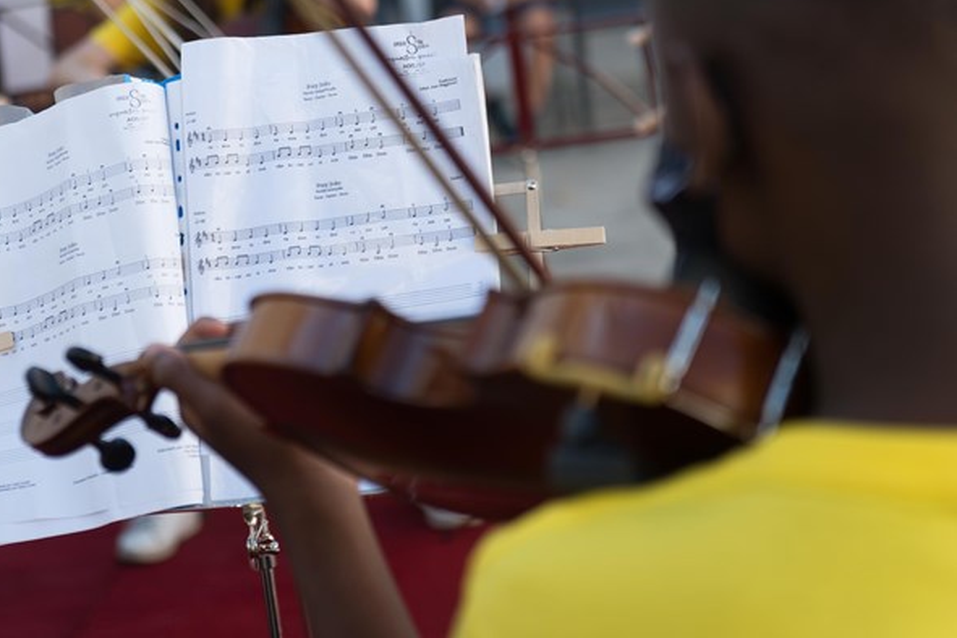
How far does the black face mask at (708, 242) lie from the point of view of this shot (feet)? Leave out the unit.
4.3
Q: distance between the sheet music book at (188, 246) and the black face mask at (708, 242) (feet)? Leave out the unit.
1.5
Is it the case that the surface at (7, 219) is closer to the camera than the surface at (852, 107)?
No.
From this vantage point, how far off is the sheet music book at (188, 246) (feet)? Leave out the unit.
5.5
